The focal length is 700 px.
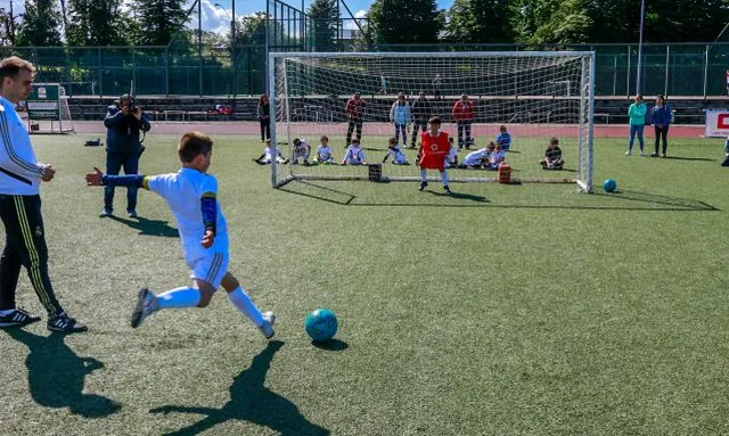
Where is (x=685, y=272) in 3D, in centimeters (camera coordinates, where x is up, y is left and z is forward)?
(-60, -352, 769)

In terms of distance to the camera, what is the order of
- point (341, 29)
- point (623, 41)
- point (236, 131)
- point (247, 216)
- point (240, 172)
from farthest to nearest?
point (623, 41)
point (341, 29)
point (236, 131)
point (240, 172)
point (247, 216)

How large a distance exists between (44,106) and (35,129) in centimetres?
102

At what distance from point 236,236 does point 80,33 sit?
66.4 metres

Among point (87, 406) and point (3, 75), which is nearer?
point (87, 406)

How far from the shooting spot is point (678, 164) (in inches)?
747

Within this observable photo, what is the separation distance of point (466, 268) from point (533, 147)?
50.9 feet

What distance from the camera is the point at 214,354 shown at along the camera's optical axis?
209 inches

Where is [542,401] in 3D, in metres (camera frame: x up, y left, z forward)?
(-1.17, -1.14, 4.48)

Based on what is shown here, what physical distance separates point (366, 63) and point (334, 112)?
2.37 metres

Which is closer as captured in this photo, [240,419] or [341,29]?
[240,419]

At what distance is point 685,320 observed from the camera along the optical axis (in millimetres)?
6062

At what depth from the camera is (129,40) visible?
65125 mm

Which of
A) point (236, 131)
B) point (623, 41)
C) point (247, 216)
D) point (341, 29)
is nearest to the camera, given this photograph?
point (247, 216)

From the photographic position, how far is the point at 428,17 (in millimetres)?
61469

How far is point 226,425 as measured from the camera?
416cm

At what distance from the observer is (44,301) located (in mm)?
5746

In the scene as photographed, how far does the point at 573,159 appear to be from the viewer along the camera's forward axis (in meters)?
19.9

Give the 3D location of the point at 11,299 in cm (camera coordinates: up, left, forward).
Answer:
(-70, 300, 596)

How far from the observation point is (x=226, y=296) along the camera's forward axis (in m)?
6.82

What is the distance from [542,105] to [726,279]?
54.5ft

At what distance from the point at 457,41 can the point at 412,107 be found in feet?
134

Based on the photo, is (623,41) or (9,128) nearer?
(9,128)
